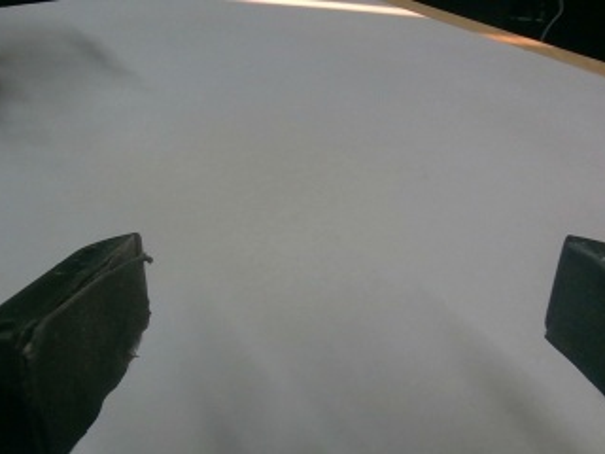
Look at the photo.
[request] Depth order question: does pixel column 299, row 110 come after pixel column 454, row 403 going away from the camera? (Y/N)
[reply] Y
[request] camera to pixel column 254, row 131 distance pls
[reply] Approx. 279 mm
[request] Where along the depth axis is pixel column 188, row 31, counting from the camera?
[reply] Approx. 413 mm
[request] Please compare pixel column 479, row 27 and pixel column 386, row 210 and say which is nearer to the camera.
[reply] Pixel column 386, row 210
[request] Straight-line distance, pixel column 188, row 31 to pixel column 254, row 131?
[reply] Approx. 206 mm
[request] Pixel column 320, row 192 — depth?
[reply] Approx. 233 mm
